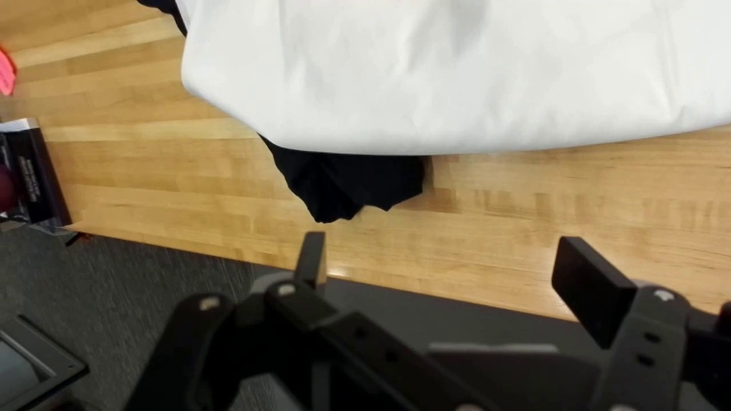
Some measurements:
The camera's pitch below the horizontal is 56 degrees.
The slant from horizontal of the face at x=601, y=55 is 22 degrees.
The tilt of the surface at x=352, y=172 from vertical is 85 degrees.
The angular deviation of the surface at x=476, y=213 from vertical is 90 degrees.
